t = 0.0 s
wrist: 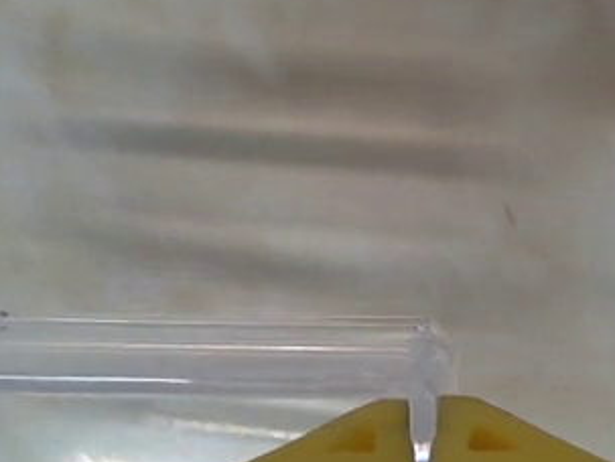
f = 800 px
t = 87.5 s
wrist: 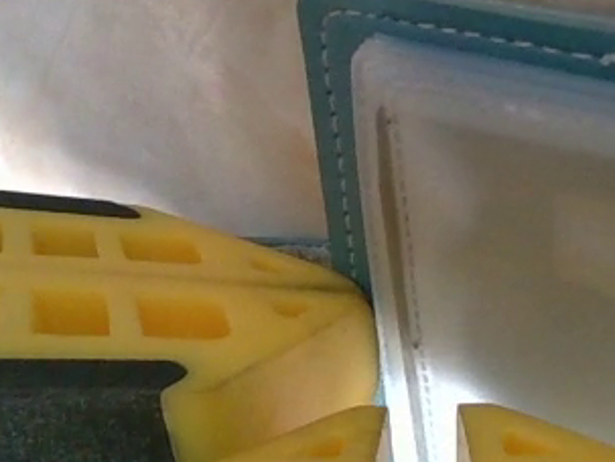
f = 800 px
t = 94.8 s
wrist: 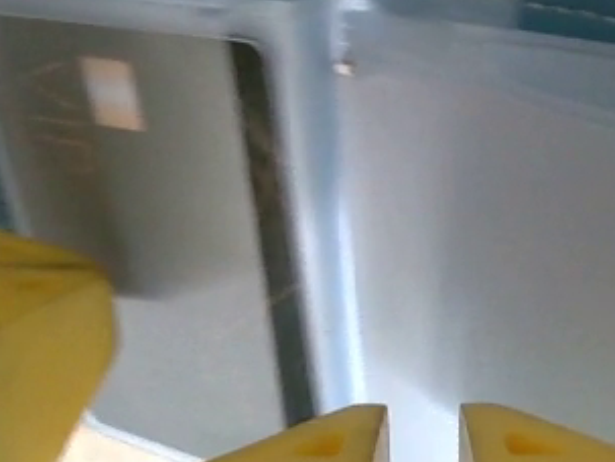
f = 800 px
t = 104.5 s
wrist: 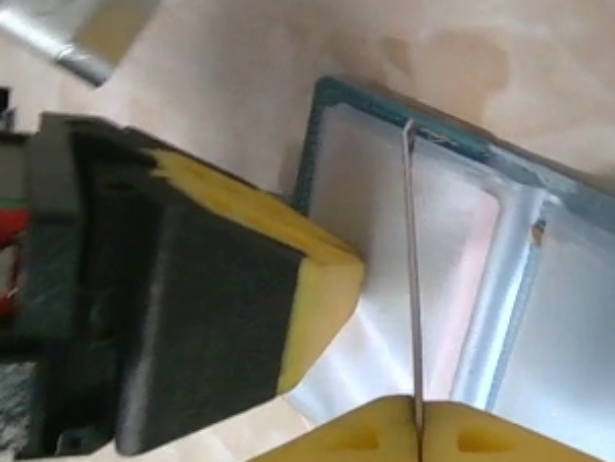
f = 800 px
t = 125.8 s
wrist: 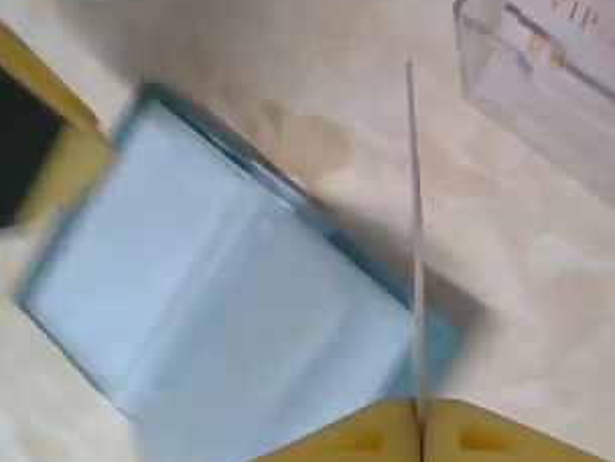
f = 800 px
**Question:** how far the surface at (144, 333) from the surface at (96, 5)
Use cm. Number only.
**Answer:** 13

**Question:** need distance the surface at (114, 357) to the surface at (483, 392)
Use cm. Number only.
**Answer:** 14

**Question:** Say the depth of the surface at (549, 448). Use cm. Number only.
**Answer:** 8

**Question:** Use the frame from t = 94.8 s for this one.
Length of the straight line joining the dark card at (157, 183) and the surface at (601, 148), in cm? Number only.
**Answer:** 7

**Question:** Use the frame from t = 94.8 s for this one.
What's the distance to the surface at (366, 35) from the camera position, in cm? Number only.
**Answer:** 10

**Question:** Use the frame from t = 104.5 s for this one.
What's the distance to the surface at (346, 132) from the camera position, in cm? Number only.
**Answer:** 22

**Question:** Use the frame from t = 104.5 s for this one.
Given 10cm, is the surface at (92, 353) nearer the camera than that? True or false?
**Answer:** false

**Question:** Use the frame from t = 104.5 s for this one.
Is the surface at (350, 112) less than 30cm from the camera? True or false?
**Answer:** true

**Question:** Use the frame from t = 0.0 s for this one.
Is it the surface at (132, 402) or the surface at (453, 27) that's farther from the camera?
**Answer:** surface at (132, 402)

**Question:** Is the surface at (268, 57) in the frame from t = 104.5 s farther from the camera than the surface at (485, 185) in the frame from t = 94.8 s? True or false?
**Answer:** true

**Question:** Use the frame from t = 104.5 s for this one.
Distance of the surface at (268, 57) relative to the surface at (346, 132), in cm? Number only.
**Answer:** 4

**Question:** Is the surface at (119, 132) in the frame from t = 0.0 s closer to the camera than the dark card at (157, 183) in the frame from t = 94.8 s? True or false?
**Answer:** false

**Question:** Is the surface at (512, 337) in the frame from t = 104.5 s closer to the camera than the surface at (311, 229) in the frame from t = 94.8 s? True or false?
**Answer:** false

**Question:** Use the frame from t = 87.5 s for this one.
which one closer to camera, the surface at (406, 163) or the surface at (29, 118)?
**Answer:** surface at (406, 163)

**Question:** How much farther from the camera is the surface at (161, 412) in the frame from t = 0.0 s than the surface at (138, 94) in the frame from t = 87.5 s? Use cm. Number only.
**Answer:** 7

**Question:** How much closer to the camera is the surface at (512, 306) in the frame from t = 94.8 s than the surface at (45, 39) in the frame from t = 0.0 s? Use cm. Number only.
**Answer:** 8

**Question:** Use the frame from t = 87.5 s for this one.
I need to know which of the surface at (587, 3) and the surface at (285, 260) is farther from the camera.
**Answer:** surface at (285, 260)

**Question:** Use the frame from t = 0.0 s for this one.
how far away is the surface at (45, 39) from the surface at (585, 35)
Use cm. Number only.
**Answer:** 12

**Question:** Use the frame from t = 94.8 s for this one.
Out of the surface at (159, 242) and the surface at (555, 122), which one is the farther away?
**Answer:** surface at (159, 242)

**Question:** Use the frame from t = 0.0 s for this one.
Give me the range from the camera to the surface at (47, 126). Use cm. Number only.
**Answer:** 20

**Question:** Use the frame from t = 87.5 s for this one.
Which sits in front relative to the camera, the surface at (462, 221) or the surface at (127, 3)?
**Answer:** surface at (462, 221)

